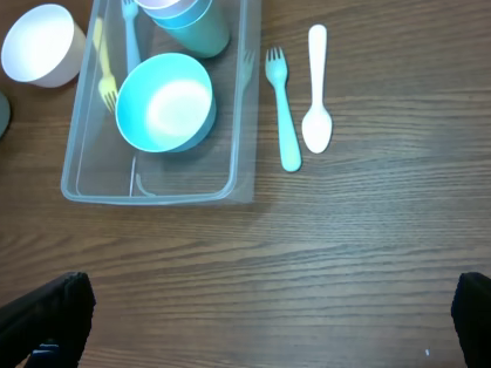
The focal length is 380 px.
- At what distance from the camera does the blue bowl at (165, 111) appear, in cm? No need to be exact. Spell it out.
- Forty-seven centimetres
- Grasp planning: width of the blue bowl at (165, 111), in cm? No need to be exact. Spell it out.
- Eleven centimetres
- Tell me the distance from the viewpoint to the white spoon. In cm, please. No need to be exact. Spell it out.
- Forty-three centimetres
